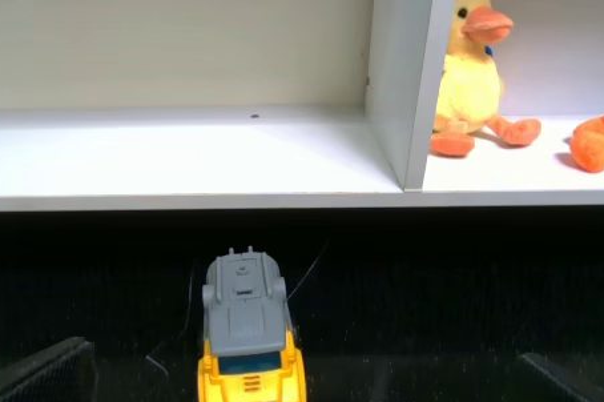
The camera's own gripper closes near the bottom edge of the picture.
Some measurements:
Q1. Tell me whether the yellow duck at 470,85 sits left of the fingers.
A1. No.

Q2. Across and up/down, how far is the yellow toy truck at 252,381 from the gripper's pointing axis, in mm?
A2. Left by 20 mm, down by 85 mm.

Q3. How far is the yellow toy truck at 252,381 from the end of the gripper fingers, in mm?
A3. Roughly 125 mm.

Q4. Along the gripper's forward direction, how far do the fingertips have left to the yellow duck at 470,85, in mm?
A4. Roughly 296 mm.

